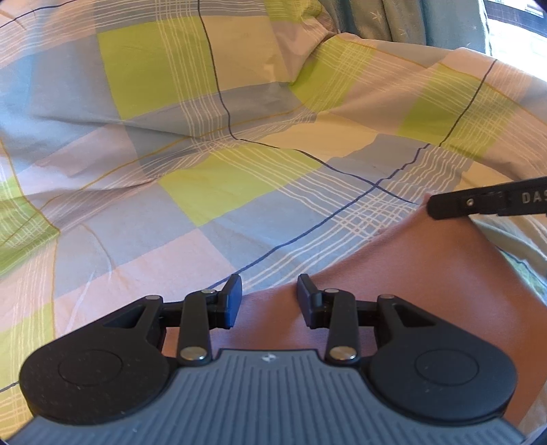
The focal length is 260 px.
Prompt: Distance of pixel [433, 225] from the lens? No need to be exact.
Response: about 17 cm

Prompt: What depth would a depth sensor at the camera report for pixel [424, 46]? No need to be exact.
Response: about 30 cm

Prompt: Compare pixel [471, 275] with pixel [87, 370]: which one is closer to the camera?
Response: pixel [87, 370]

Prompt: What is the depth value of pixel [210, 293]? No need to be exact.
Response: about 10 cm

